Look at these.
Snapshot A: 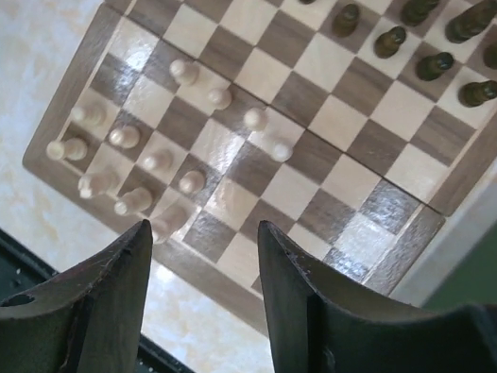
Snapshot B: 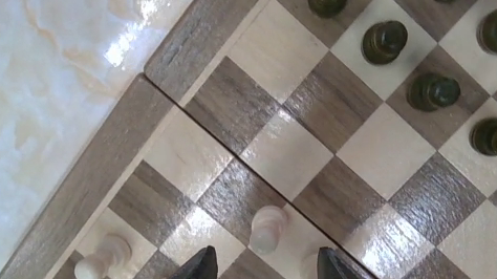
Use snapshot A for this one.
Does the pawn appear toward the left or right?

Right

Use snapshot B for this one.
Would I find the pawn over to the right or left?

Right

